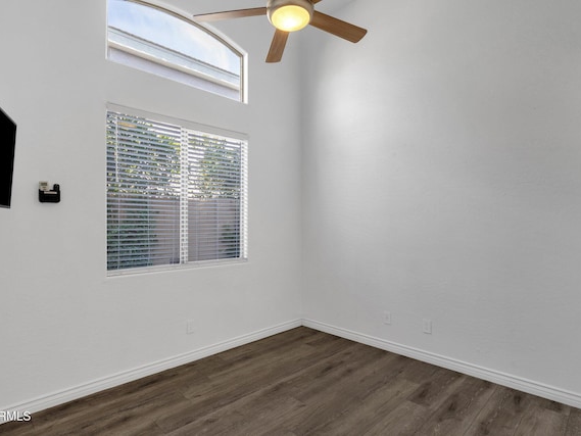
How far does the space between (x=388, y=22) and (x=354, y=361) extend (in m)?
3.41

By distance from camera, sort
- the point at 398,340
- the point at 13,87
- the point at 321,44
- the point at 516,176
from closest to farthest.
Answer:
the point at 13,87 → the point at 516,176 → the point at 398,340 → the point at 321,44

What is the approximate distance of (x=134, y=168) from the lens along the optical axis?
2817 millimetres

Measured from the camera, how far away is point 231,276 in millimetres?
3499

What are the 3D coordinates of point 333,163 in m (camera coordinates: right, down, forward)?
(0.51, -0.64, 3.94)

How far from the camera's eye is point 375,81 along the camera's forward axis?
3535 millimetres

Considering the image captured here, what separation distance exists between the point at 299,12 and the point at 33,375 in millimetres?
2971

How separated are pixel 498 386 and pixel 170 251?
3030 millimetres

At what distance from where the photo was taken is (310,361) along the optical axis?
316cm

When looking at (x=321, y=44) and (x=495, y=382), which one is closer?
(x=495, y=382)

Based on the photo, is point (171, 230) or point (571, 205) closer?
point (571, 205)

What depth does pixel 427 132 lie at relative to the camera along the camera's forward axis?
315 cm

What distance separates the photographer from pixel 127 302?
2.73m

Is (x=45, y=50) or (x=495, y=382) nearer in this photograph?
(x=45, y=50)

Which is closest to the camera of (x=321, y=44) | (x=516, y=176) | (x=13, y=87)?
(x=13, y=87)

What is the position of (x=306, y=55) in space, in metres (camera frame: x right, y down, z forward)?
(0.20, -2.06, 4.21)

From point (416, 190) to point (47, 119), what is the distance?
10.2ft

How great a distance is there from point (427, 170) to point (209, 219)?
2.20 metres

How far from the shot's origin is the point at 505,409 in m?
2.39

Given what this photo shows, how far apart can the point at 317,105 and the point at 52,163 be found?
9.43 ft

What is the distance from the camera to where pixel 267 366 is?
3065mm

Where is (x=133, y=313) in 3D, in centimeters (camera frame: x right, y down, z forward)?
(-133, 81, 276)

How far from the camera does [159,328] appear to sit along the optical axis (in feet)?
9.59
